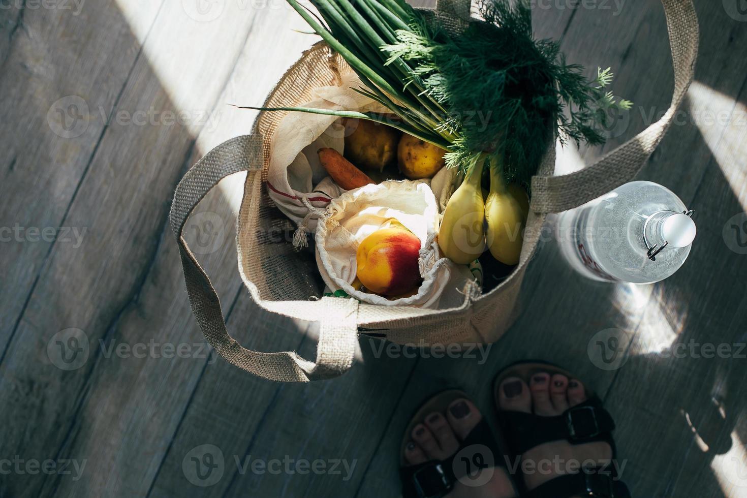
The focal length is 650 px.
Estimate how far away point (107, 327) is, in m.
0.957
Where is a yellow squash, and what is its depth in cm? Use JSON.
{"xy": [465, 220], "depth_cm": 66.4}
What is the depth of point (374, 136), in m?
0.772
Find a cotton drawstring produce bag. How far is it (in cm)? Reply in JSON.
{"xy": [377, 216], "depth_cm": 75.1}
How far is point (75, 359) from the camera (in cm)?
95.7
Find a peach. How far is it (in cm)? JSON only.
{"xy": [389, 261], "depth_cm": 69.2}
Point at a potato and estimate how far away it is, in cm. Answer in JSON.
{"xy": [370, 143], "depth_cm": 77.3}
